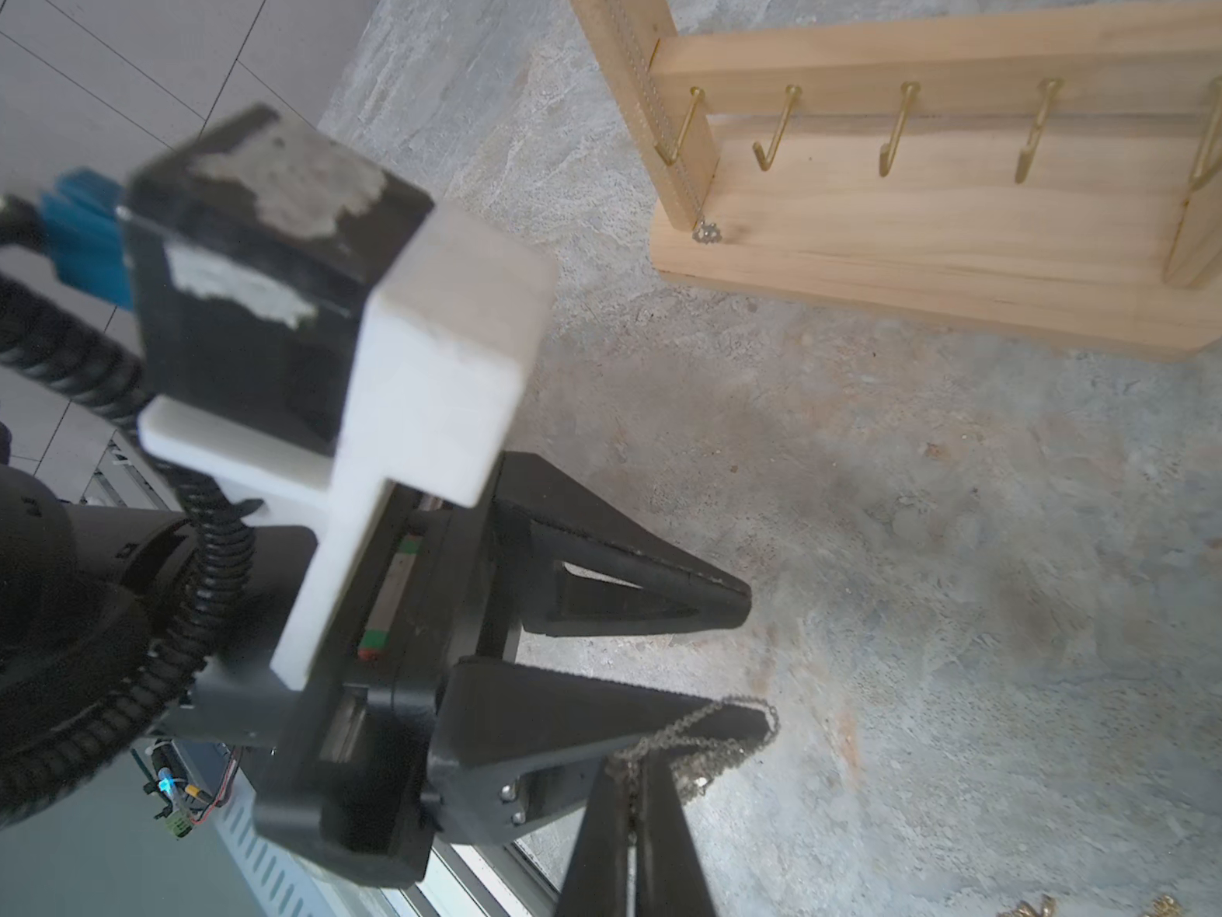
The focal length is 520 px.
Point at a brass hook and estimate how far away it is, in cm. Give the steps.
Position in the image: (913, 86)
Edge pixels: (880, 173), (912, 82)
Size in the image = √((912 − 880)² + (173 − 82)²) = 96 px
Actual size ≈ 3.2 cm
Distance from the camera = focal length × actual size ÷ size in the image = 520 × 3.2 ÷ 96 = 17.3 cm
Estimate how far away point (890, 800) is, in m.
0.216
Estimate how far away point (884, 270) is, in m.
0.248
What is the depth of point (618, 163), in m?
0.339
